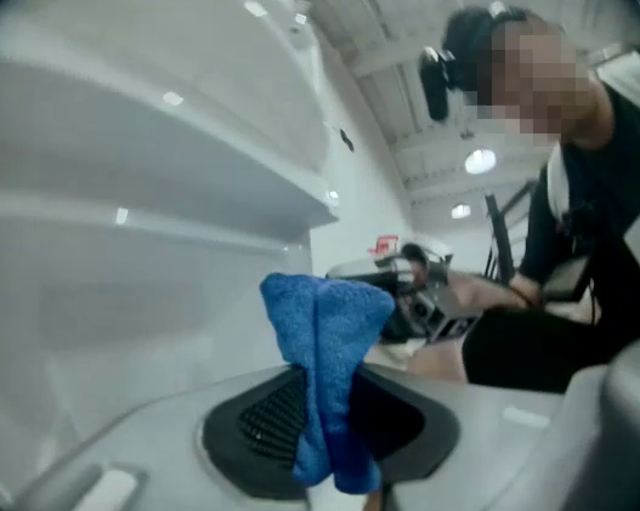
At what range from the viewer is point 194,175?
7.8 centimetres

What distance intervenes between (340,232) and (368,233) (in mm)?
399

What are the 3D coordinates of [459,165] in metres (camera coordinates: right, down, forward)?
(3.341, -2.238, 3.638)

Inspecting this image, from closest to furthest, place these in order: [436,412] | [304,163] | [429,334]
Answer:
[436,412] < [304,163] < [429,334]

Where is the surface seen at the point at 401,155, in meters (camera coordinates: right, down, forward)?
(1.749, -2.185, 3.600)

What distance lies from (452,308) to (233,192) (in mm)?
219

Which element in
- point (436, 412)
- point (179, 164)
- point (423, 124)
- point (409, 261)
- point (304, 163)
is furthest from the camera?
point (423, 124)

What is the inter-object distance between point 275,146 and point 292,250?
10.3 cm

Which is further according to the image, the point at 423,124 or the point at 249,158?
the point at 423,124

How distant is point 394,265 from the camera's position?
21.1 centimetres

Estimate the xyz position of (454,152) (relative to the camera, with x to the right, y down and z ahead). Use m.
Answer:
(2.997, -2.380, 3.352)

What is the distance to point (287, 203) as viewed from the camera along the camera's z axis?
0.419 ft

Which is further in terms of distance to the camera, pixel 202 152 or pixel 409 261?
pixel 409 261

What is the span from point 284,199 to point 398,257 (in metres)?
0.16

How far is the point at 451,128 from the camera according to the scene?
287.2 cm

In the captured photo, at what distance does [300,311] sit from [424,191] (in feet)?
17.55

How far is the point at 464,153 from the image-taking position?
3.31 meters

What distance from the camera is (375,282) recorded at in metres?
0.20

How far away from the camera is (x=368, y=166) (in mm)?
1554

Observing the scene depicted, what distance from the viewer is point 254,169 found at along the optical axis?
0.09m

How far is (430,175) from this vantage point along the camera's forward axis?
410.6 centimetres

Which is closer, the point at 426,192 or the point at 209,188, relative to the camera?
the point at 209,188
